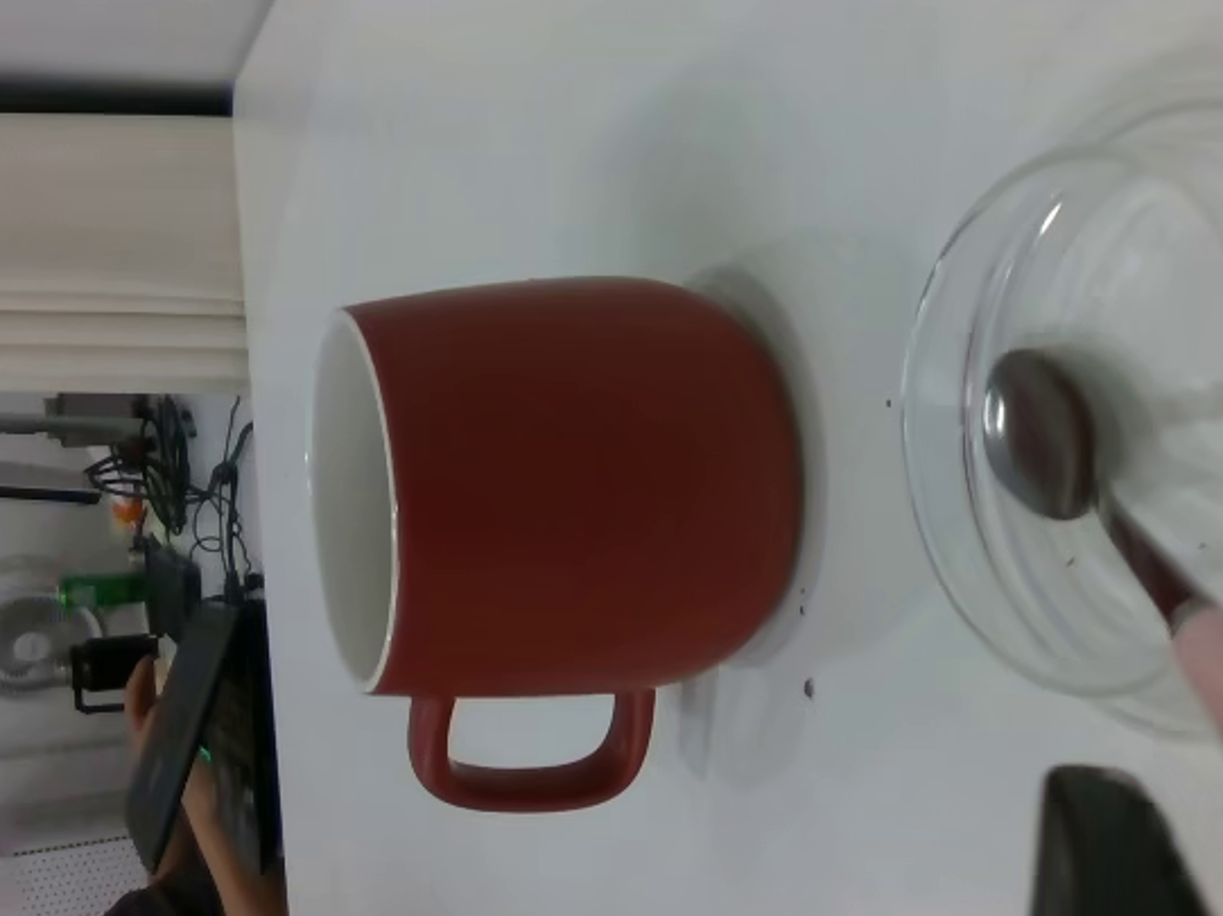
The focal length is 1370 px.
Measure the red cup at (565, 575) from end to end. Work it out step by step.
Actual size ≈ 12.6 cm
Edge pixels: (536, 281), (588, 803)
Size in the image = √((588 - 536)² + (803 - 281)²) = 525 px
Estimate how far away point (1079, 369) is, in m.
0.216
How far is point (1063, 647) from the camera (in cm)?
22.7
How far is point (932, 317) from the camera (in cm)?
25.3
